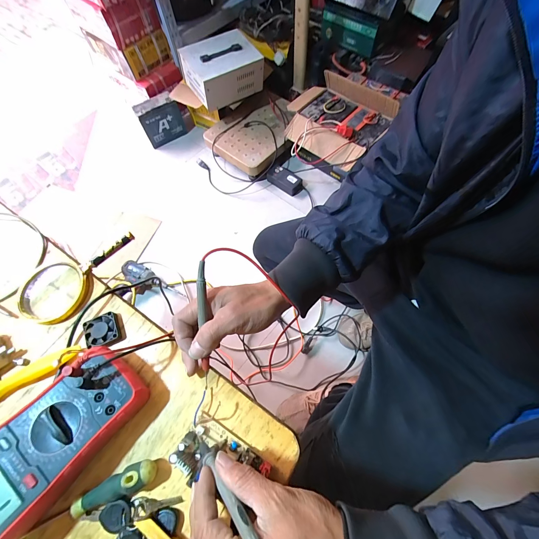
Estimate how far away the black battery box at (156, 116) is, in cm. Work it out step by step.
Edges: (150, 98), (172, 141)
Actual span ≈ 21.9 cm
Apparent span = √((172 - 150)² + (141 - 98)²) = 48 px
Focal length ≈ 270 px
Distance = focal length × actual span / apparent span = 270 × 21.9 / 48 = 123.2 cm
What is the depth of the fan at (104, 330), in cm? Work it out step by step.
Edges: (83, 335), (124, 325)
Actual span ≈ 5.5 cm
Apparent span = √((124 - 83)² + (335 - 325)²) = 42 px
Distance = focal length × actual span / apparent span = 270 × 5.5 / 42 = 35.4 cm
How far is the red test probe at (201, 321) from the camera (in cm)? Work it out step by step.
Edges: (201, 260), (206, 378)
Actual span ≈ 13.4 cm
Apparent span = √((206 - 201)² + (378 - 260)²) = 118 px
Distance = focal length × actual span / apparent span = 270 × 13.4 / 118 = 30.7 cm
